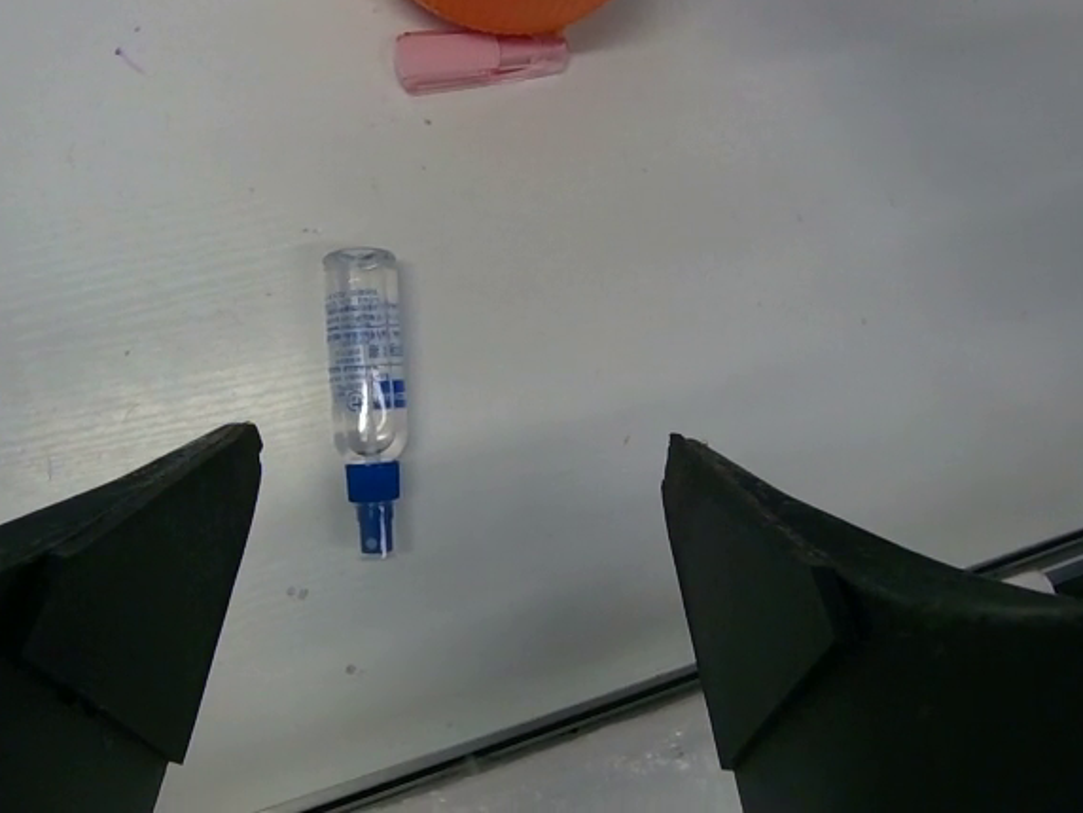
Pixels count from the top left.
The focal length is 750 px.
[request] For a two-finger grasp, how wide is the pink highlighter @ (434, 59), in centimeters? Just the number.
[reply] 2.3
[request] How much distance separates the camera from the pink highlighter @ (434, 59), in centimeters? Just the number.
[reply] 34.5
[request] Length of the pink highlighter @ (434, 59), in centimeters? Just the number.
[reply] 8.4
